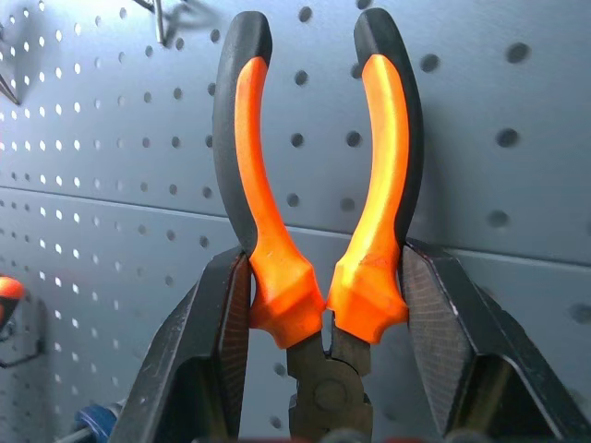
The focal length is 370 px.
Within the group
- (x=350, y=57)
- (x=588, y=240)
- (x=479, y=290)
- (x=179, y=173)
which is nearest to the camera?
(x=479, y=290)

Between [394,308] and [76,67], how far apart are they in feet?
0.837

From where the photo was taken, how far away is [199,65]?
179 millimetres

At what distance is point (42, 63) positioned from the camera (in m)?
0.257

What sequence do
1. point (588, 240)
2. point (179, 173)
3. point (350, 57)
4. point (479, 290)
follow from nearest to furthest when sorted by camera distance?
point (479, 290)
point (588, 240)
point (350, 57)
point (179, 173)

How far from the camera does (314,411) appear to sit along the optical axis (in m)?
0.088

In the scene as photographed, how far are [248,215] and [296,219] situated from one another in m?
0.069

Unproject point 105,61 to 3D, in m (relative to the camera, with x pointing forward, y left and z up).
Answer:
(0.218, 0.113, 0.098)

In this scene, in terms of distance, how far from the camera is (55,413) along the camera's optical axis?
27.3 cm

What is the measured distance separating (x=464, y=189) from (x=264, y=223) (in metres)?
0.073

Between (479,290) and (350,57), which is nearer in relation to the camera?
(479,290)

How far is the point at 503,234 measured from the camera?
0.382 ft

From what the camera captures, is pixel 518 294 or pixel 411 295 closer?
pixel 411 295

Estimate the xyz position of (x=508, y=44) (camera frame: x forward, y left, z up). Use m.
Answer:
(0.111, -0.067, 0.055)

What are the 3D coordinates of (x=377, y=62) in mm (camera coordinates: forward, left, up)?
(91, -22, 40)

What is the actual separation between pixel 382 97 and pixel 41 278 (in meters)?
0.291

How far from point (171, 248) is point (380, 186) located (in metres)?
0.143

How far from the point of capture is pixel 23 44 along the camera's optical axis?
0.269 meters

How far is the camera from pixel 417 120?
0.092 m

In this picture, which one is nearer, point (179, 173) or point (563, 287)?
point (563, 287)

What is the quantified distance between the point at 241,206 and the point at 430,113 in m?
0.078

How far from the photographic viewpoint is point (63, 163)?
0.251 meters

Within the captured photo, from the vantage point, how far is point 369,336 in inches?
3.43
